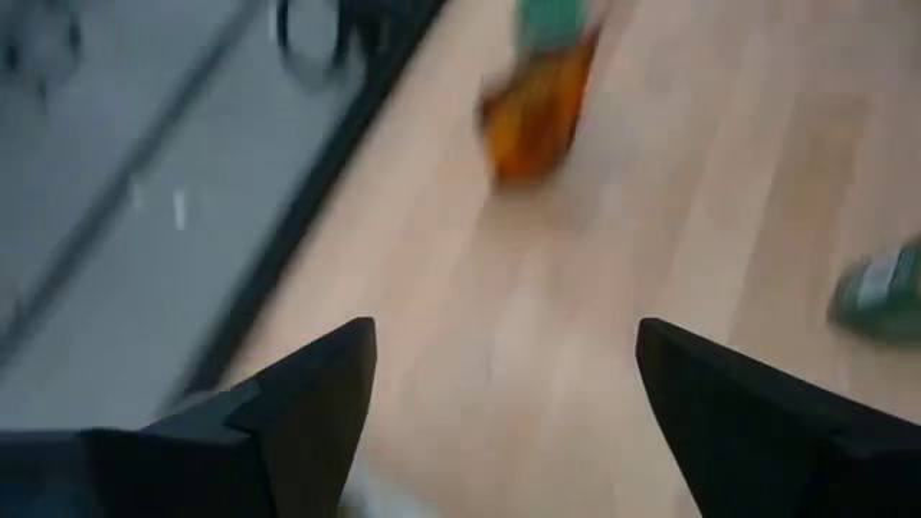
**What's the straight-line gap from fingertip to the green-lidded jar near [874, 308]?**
about 10.9 in

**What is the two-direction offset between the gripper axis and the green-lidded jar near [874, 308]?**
9.0 in right and 2.4 in down

